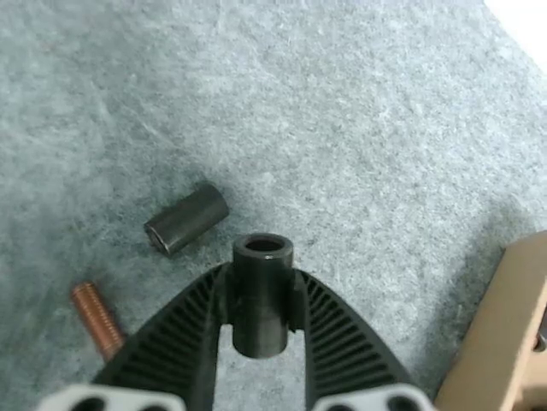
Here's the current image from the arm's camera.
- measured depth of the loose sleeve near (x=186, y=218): 16.5 cm
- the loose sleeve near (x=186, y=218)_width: 1.7 cm
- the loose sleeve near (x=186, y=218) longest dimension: 3.6 cm
